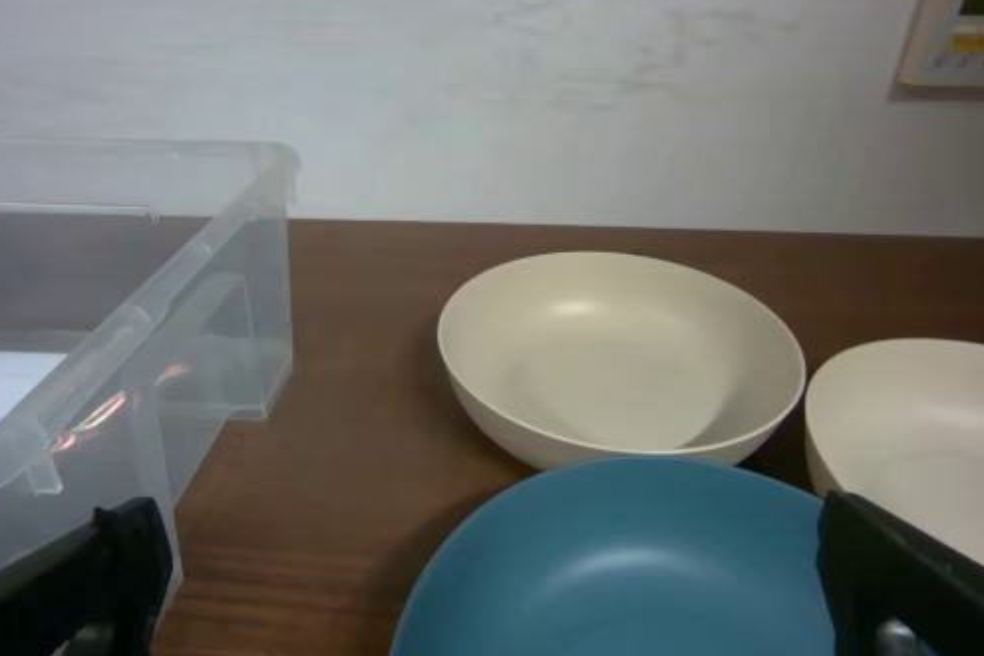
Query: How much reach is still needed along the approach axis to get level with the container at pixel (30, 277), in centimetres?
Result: 30.6
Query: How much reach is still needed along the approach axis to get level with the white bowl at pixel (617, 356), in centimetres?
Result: 29.5
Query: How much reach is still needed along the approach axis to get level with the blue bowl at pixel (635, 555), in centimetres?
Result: 13.4
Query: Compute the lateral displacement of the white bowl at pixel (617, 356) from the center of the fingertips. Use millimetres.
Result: right by 89
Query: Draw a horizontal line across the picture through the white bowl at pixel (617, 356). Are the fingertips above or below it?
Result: below
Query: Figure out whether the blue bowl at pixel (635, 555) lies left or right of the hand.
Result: right
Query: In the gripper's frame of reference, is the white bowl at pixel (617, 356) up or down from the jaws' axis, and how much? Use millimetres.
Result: down by 139
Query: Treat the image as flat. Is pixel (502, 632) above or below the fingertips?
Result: below
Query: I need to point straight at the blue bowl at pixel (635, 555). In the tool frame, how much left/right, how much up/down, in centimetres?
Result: right by 6.7; down by 14.5
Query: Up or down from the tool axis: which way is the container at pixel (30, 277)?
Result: down
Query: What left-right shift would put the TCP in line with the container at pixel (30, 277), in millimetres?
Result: left by 290
